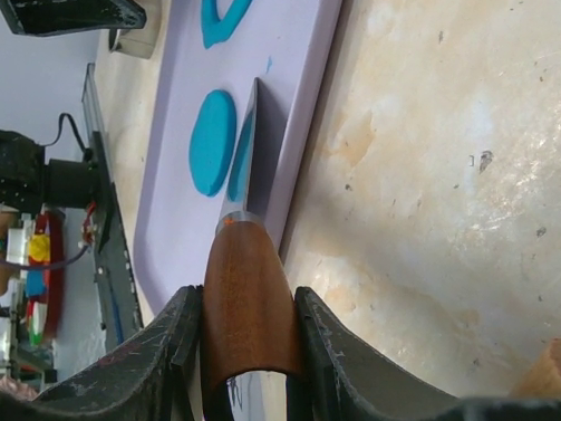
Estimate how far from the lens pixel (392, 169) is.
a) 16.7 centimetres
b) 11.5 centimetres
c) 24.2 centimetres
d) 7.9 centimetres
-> a) 16.7 centimetres
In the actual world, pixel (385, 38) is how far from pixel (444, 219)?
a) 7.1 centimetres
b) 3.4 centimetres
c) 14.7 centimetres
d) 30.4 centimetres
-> a) 7.1 centimetres
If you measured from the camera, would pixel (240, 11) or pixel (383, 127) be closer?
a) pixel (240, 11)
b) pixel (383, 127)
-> b) pixel (383, 127)
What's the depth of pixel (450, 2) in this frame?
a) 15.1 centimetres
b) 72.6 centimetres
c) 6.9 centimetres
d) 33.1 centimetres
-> a) 15.1 centimetres
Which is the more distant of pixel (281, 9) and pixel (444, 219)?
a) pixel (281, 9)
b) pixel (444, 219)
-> a) pixel (281, 9)
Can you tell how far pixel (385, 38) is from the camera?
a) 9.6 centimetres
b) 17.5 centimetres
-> b) 17.5 centimetres
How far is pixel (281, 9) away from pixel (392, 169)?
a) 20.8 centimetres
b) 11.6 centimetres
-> b) 11.6 centimetres
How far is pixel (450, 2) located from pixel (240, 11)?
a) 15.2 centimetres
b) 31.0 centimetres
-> a) 15.2 centimetres
